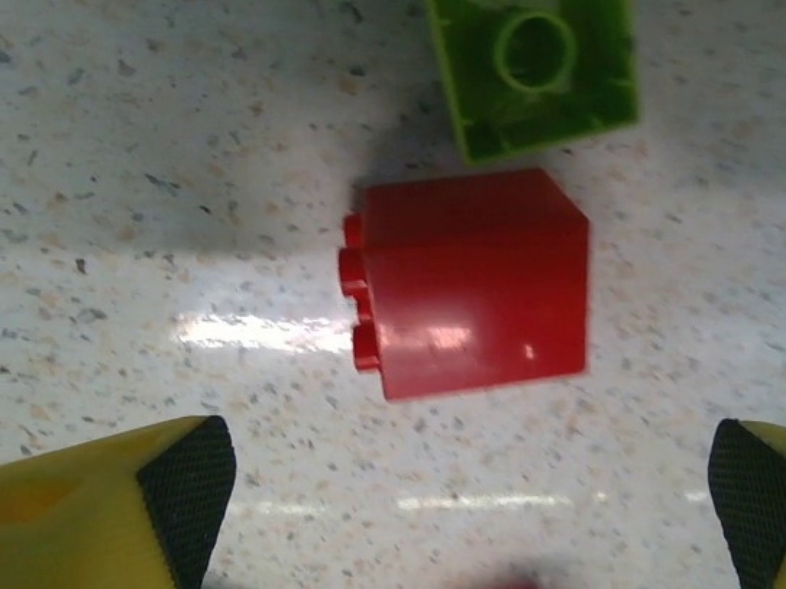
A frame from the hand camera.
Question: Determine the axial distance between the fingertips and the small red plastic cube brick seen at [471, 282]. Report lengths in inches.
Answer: ~0.5 inches.

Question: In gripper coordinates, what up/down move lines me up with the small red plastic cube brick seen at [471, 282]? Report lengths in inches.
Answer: Up 0.9 inches.

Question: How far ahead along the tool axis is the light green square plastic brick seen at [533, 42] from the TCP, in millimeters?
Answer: ~37 millimeters.

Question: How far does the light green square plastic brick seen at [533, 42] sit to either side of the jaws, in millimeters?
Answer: Right 10 millimeters.

